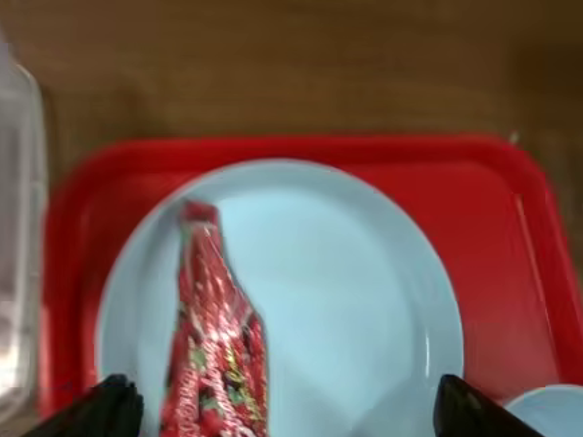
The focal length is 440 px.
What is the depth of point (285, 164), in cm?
23.6
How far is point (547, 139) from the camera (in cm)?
30.6
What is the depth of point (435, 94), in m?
0.296
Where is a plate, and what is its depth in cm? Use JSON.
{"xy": [333, 260], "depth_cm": 24.8}
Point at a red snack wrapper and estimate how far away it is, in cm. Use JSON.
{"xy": [214, 436], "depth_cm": 21.0}
